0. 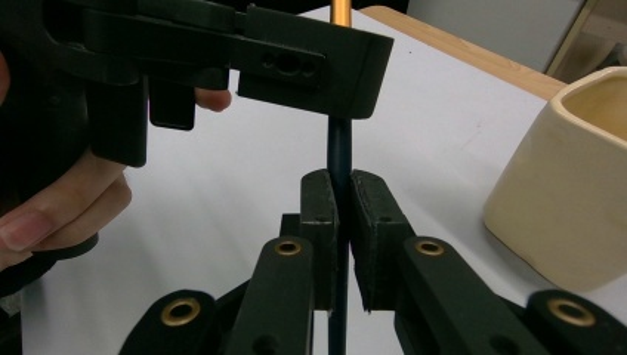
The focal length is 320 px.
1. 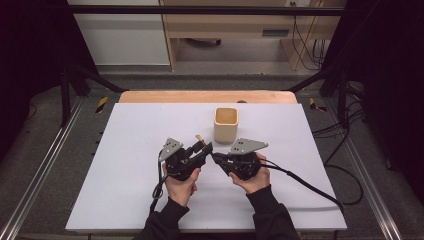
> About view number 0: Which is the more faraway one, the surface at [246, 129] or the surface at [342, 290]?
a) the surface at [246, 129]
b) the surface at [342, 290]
a
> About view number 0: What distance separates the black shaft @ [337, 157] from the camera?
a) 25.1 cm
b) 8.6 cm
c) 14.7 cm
b
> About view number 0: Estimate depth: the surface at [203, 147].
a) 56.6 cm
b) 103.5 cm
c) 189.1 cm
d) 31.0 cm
d
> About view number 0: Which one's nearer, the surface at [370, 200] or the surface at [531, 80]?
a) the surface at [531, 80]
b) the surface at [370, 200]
b
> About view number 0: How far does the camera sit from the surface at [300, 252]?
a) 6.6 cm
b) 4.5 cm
a
